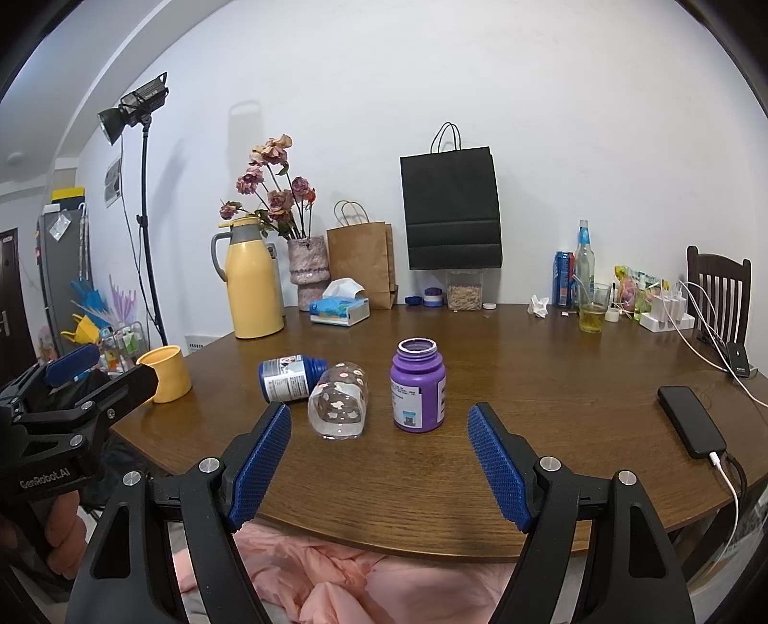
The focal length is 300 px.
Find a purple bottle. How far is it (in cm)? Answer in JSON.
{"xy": [417, 373], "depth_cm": 30.3}
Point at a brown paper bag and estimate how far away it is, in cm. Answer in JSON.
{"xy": [361, 254], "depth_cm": 87.5}
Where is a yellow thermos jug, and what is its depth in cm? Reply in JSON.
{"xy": [249, 274], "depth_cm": 66.4}
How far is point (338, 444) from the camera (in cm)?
31.3
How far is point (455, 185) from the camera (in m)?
0.673
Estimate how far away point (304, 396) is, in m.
0.395
